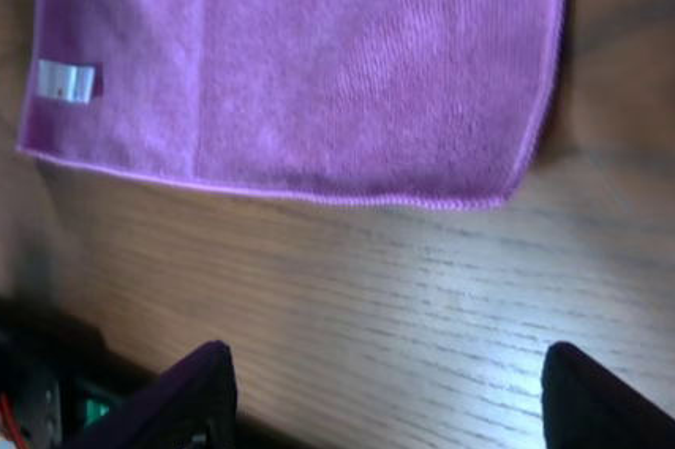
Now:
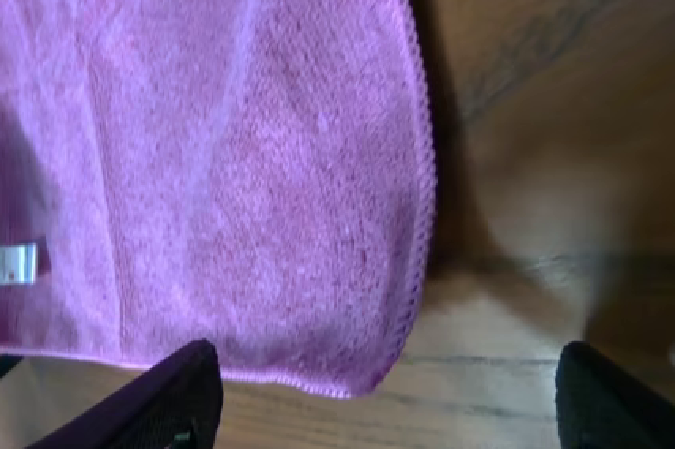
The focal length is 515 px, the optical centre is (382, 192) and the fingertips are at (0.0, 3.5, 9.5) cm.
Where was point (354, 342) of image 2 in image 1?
[467, 181]
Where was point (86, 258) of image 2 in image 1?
[156, 90]
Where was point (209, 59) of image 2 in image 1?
out of view
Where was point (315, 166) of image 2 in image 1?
[444, 57]
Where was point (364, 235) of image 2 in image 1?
[475, 114]
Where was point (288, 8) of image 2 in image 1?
out of view
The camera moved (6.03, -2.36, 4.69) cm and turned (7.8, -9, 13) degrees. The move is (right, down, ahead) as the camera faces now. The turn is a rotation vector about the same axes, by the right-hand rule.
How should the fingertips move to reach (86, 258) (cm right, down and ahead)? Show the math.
In image 1: (156, 90)
Lens distortion: small
Corrected for the turn = (156, 90) rotated by (-7.8, 9, -13) degrees = (240, 205)
Parallax in x = 240 - 86 = 154 px
Pixels from centre = 240 - 382 = -142 px
Depth = (focal length × move right - pixels from centre × move ahead) / parallax = (515 × 6.03 - (-142) × 4.69) / 154 = (3105.45 - (-665.98)) / 154 = 3771.43 / 154 = 24.5 cm
Right of the camera ≈ -14.3 cm
Down from the camera ≈ 3.2 cm
Offset = (right, down, depth) - fingertips = (-14.3, 3.2, 24.5) - (0.0, 3.5, 9.5) = (-14.3, -0.3, 15.0) cm
Between the fingers? no
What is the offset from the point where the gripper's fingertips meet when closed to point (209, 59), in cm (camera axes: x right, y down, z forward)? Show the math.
In image 1: out of view, so can't triangulate
Depth ≈ 16.5 cm
Right of the camera = (x - centre x) × depth / focal length = (209 - 382) × 16.5 / 515 = -5.5 cm
Down from the camera = (y - centre y) × depth / focal length = (59 - 192) × 16.5 / 515 = -4.3 cm
Offset = (right, down, depth) - fingertips = (-5.5, -4.3, 16.5) - (0.0, 3.5, 9.5) = (-5.5, -7.8, 7.0) cm
Between the fingers? no
